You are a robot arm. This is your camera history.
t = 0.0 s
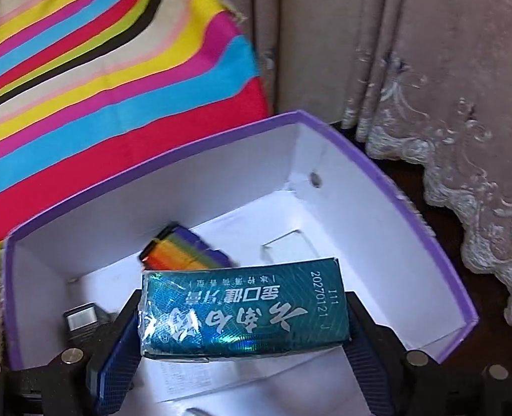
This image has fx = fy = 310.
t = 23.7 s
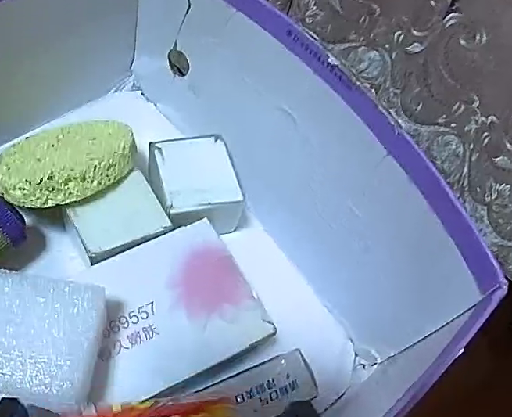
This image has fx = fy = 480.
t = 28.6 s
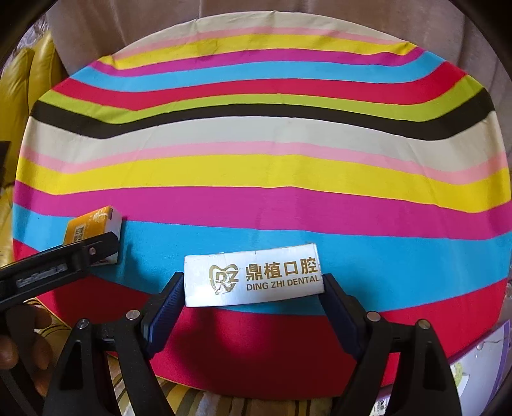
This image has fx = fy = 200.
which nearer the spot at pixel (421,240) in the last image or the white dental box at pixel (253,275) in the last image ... the white dental box at pixel (253,275) in the last image
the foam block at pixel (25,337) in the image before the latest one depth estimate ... 6.3 in
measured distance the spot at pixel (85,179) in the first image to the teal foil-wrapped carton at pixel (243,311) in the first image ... 8.7 in
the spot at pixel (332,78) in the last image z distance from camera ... 11.1 in
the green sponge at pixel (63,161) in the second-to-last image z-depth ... 8.9 in
